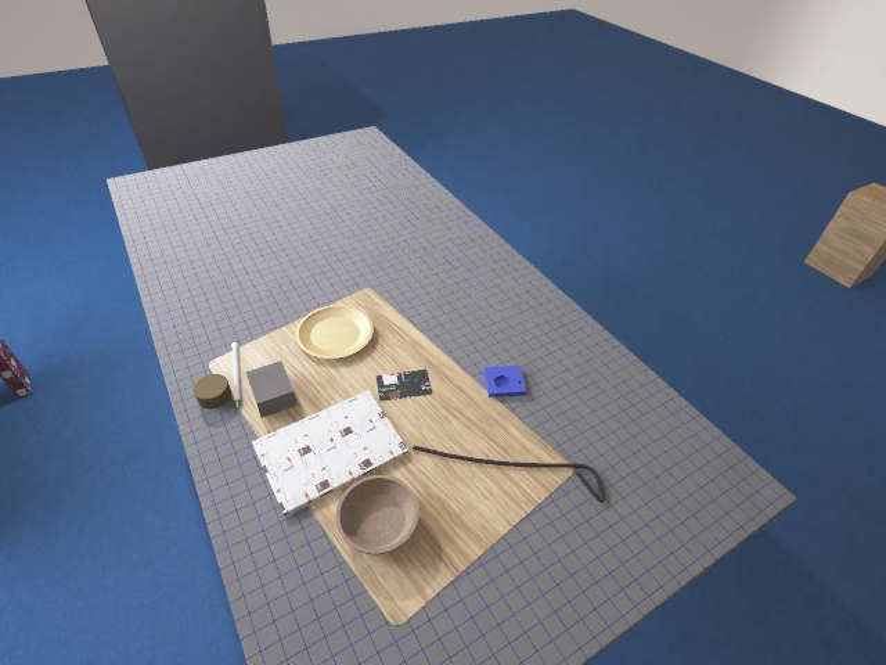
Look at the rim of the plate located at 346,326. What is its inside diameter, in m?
0.125 metres.

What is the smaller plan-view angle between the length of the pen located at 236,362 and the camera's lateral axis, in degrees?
72°.

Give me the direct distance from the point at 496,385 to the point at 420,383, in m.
0.126 metres.

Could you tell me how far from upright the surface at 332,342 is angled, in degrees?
90°.

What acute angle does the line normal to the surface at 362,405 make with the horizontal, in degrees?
90°.

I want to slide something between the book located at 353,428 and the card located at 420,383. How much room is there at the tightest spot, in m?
0.010 metres.

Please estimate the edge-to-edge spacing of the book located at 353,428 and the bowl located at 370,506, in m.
0.022 metres.

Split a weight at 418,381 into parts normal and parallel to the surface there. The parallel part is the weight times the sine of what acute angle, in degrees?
0°.

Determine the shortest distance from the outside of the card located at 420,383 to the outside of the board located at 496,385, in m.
0.089 metres.

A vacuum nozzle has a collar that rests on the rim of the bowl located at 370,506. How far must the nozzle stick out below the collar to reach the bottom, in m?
0.021 metres.

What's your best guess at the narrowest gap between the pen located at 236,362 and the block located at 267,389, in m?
0.015 metres.

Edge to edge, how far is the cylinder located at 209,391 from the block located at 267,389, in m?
0.029 metres.

